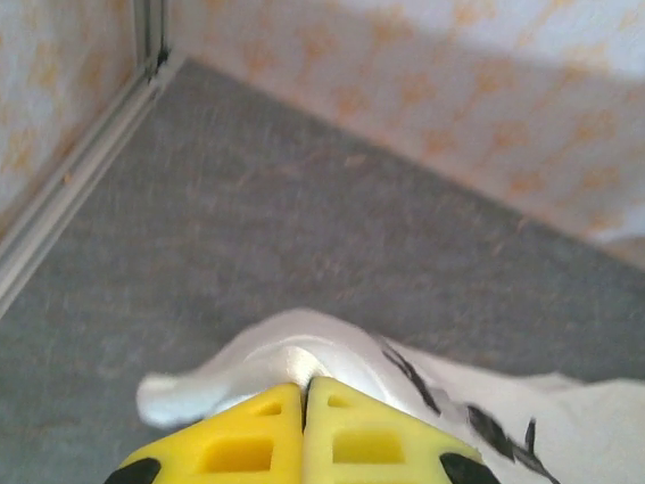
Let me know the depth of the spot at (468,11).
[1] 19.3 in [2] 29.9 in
1
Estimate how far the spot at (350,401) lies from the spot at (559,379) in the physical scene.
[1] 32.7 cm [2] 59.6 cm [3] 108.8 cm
2
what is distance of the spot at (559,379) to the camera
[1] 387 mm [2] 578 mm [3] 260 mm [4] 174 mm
2
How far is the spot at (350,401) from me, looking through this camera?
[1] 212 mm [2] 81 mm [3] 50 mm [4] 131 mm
2
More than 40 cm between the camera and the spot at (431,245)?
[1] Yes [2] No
1
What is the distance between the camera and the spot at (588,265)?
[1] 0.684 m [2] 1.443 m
1
